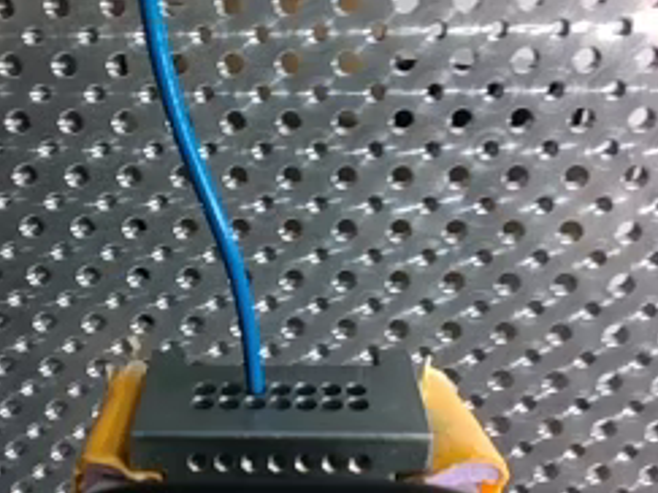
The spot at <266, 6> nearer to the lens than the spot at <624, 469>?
yep
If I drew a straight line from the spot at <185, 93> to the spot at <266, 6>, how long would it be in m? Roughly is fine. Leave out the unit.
0.04
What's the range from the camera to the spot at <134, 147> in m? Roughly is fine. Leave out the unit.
0.30
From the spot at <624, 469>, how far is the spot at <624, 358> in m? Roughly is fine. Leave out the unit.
0.05
